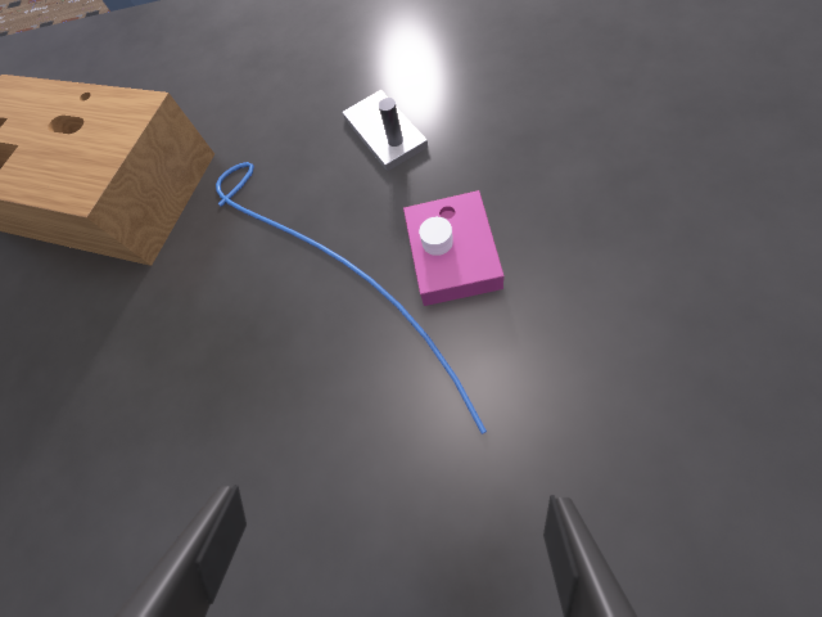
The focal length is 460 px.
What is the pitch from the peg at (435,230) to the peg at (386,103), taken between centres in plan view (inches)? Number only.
5.2
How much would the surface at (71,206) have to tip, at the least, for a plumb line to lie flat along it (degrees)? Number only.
89
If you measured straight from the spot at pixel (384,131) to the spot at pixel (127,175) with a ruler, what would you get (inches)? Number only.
9.1
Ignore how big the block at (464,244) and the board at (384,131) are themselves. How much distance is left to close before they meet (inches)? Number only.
2.5
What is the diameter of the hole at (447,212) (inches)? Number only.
0.5
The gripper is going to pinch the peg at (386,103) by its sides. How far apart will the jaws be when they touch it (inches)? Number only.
0.6
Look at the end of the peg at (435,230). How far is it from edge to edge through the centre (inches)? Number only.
1.0
